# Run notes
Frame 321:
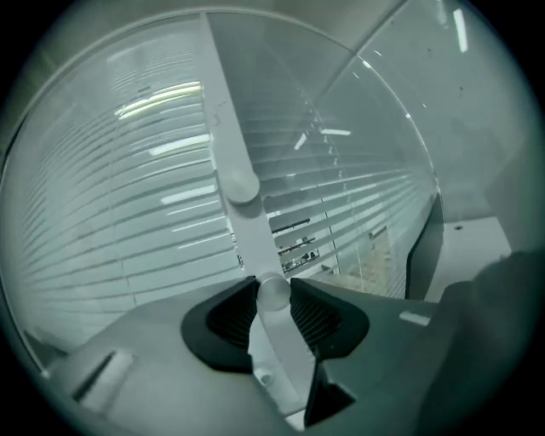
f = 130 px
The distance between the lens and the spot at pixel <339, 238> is 175 millimeters.
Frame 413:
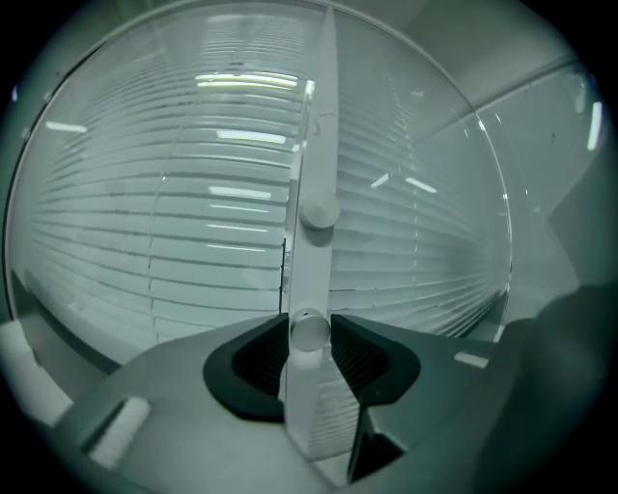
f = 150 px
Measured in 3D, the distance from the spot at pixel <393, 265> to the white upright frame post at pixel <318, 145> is 163 millimeters.
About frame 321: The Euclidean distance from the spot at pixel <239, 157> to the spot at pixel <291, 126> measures 116 millimeters.
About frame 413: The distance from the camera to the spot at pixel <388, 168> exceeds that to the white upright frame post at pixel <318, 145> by 47 millimeters.
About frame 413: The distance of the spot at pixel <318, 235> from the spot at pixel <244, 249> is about 68 millimeters.
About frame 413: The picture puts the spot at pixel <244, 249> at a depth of 128 millimeters.
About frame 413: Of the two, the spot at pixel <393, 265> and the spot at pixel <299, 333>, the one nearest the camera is the spot at pixel <299, 333>.
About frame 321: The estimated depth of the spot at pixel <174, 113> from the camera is 112 millimeters.
